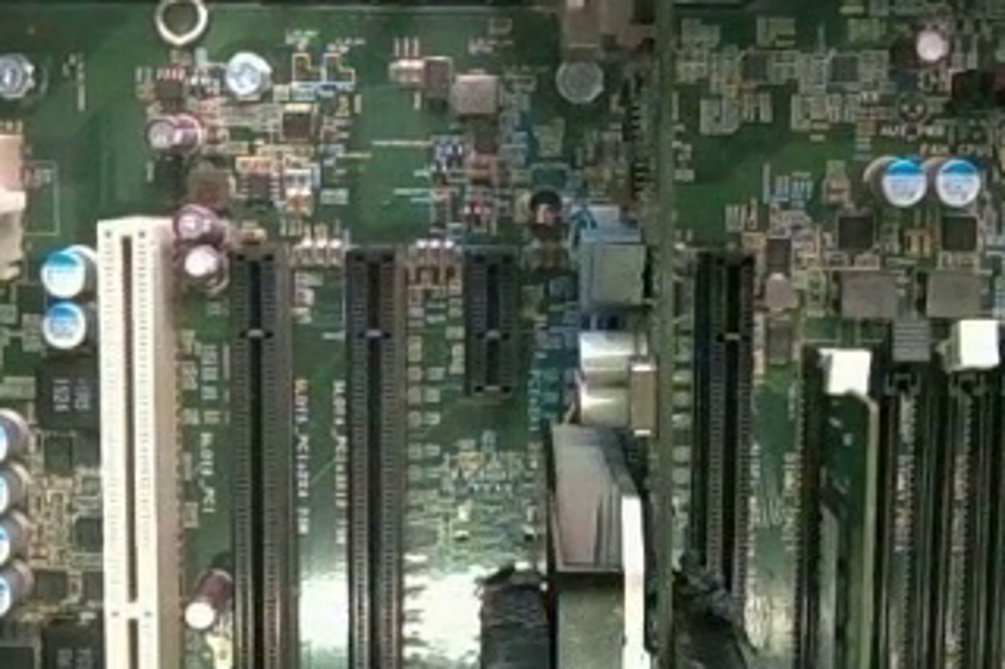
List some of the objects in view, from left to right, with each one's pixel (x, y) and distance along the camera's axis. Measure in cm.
- silver blue capacitor: [67, 325], 21.3 cm
- silver blue capacitor: [70, 274], 21.3 cm
- black expansion slot: [491, 303], 21.9 cm
- black expansion slot: [723, 281], 21.9 cm
- silver blue capacitor: [899, 183], 21.7 cm
- silver blue capacitor: [956, 183], 21.7 cm

